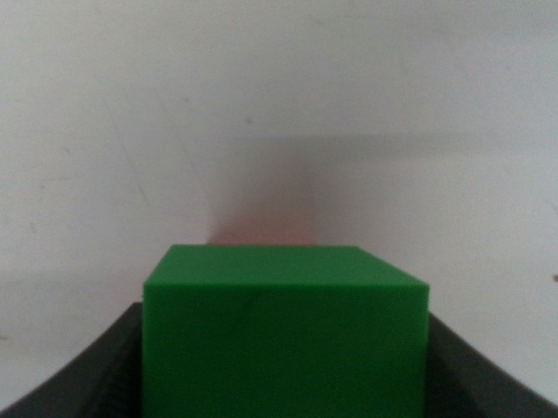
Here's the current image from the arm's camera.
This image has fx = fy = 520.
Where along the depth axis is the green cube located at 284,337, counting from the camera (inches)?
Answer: 4.0in.
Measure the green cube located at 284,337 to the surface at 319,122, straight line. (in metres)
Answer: 0.145m.
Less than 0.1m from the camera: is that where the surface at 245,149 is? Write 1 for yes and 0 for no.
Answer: 0
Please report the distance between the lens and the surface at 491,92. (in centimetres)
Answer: 23.6cm.
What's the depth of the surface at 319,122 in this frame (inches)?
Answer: 9.1in.
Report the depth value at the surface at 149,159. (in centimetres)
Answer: 22.5cm.
